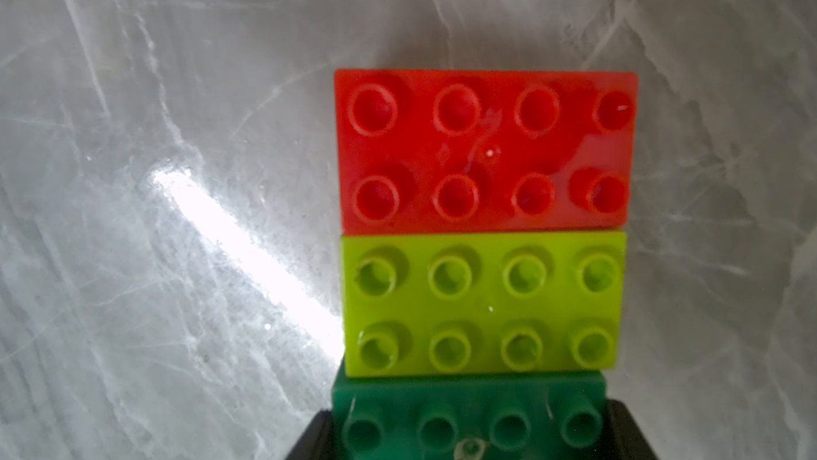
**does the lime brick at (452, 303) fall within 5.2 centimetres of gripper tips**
yes

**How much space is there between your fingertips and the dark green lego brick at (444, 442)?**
Roughly 1.0 centimetres.

